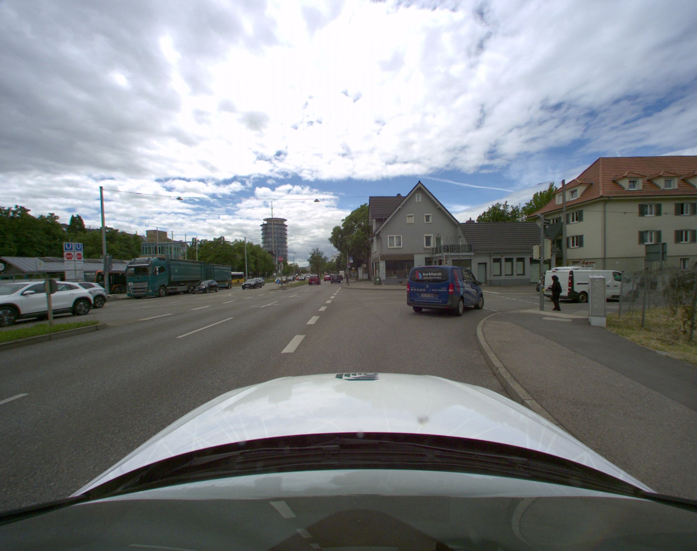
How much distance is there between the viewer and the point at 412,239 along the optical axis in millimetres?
31317

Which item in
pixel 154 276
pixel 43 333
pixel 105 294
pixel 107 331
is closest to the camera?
pixel 43 333

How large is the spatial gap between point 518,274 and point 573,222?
11007 millimetres

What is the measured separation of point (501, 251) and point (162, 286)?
34102 mm

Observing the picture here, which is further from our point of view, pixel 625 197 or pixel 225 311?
pixel 625 197

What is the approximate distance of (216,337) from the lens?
6597mm

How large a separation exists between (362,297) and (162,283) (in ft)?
68.8

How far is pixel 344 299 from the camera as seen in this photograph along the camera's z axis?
52.6 feet

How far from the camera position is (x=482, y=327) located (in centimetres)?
681

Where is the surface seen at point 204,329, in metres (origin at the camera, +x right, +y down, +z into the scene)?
(-4.23, 1.57, 7.41)

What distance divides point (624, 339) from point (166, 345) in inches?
381

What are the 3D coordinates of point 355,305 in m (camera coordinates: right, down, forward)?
(0.08, 1.54, 12.99)

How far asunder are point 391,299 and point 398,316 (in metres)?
6.79

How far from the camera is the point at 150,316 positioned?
33.1 ft

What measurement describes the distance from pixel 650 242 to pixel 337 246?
4145 centimetres

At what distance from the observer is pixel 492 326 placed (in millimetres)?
6953

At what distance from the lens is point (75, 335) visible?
6862 millimetres

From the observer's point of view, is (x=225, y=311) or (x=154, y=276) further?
(x=154, y=276)

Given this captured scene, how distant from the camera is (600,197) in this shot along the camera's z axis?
2696cm

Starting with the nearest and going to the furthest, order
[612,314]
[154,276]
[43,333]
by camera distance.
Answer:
1. [43,333]
2. [612,314]
3. [154,276]

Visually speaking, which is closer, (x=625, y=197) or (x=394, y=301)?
(x=394, y=301)

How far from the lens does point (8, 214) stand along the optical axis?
42450 millimetres

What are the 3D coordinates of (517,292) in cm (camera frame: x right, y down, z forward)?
(1384, 152, 2199)
